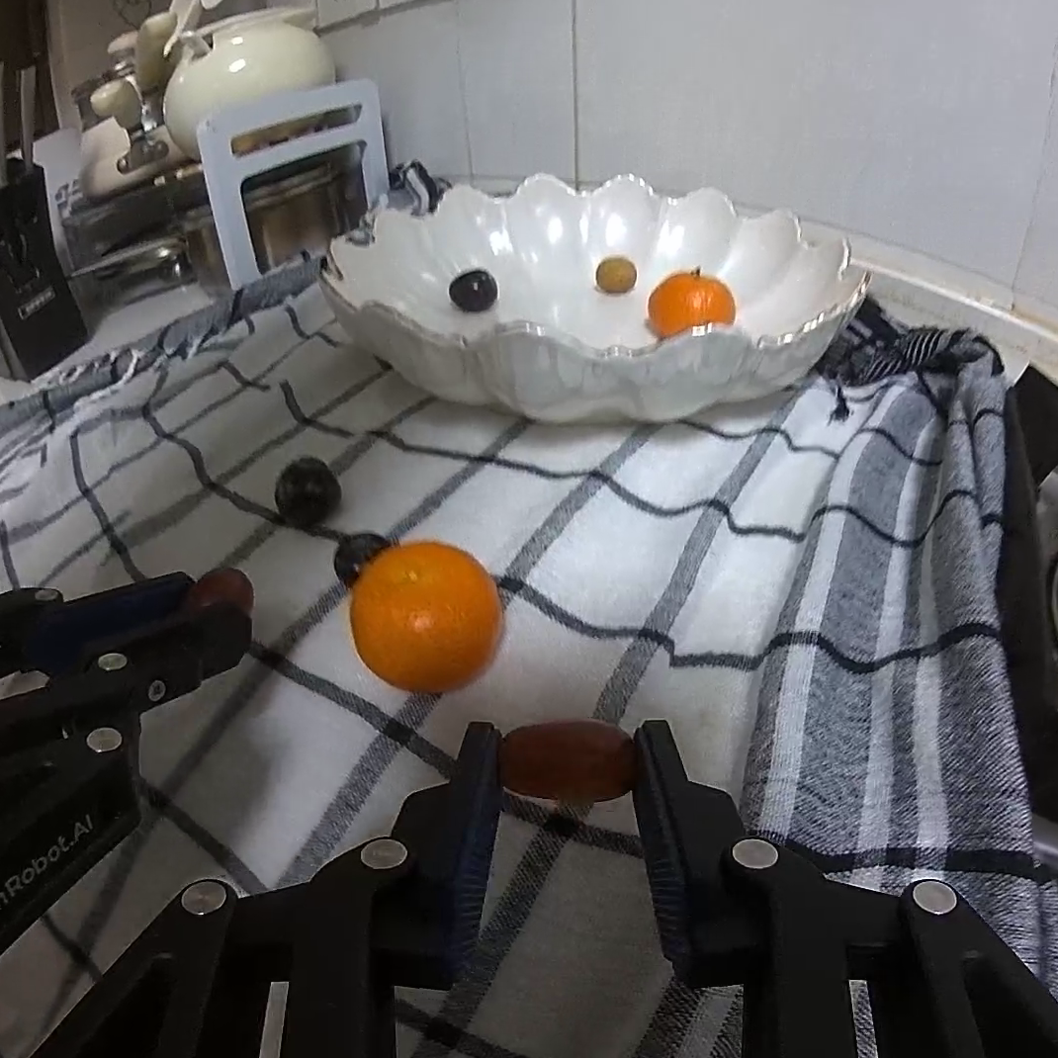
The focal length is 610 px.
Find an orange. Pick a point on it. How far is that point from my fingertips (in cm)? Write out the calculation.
Where the fingertips would meet: at (571, 742), depth ~ 12.9 cm
Orange: at (422, 605), depth ~ 16.0 cm
Ahead = object depth - fingertip depth = 16.0 - 12.9 = 3.1 cm
Right of the fingertips ~ -4.0 cm
Down from the fingertips ~ -2.8 cm
Total distance = sqrt(ahead**2 + right**2 + down**2) = sqrt(3.1**2 + (-4.0)**2 + (-2.8)**2) = 5.8 cm
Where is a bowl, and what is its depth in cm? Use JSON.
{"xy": [560, 351], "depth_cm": 19.5}
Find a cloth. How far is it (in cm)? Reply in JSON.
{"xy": [774, 578], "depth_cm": 20.6}
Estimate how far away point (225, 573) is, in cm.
15.3
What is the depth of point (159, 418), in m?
0.304
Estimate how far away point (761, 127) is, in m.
0.319
